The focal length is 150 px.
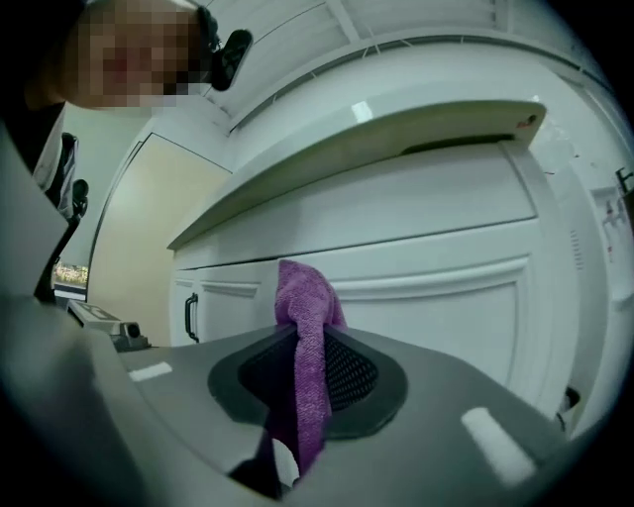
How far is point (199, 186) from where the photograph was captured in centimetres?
110.0

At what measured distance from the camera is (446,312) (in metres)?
0.097

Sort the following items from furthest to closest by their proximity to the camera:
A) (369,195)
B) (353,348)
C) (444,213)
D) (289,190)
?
(289,190) > (369,195) > (444,213) > (353,348)

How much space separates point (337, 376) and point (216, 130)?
2.720 metres

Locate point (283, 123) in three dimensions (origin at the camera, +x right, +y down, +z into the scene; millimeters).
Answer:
(-301, -1227, 1165)

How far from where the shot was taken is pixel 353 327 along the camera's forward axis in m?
0.133

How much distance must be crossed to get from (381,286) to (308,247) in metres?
0.088

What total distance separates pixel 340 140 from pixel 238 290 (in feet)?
0.818

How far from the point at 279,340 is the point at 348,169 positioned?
0.604ft

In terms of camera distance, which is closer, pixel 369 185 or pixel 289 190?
pixel 369 185

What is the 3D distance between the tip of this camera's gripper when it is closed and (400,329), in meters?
0.084

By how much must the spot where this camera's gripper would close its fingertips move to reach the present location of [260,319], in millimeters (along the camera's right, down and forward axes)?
(-68, 40, 80)

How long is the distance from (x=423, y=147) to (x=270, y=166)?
0.176 m

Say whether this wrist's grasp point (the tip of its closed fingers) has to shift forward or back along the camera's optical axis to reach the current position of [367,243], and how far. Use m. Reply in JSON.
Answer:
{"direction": "forward", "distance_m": 0.033}

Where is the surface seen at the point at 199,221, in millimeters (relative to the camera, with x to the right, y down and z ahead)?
(-253, -65, 277)

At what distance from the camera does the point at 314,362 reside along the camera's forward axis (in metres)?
0.087

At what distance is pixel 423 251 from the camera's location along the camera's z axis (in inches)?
4.43

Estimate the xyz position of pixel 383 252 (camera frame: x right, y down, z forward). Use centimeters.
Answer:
(6.2, 0.1, 12.9)

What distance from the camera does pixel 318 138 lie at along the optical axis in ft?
0.432

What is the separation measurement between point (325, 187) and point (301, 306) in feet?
0.462

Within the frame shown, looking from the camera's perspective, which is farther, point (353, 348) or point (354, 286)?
point (354, 286)

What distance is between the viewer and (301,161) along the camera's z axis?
158 millimetres

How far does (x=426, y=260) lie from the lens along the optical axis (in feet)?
0.360

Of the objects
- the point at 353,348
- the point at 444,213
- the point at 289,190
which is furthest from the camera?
the point at 289,190

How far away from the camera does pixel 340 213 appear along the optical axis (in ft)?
0.524

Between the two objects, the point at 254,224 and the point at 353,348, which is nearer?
the point at 353,348

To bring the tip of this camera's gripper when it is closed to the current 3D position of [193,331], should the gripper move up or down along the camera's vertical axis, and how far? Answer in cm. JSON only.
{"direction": "down", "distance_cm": 14.4}
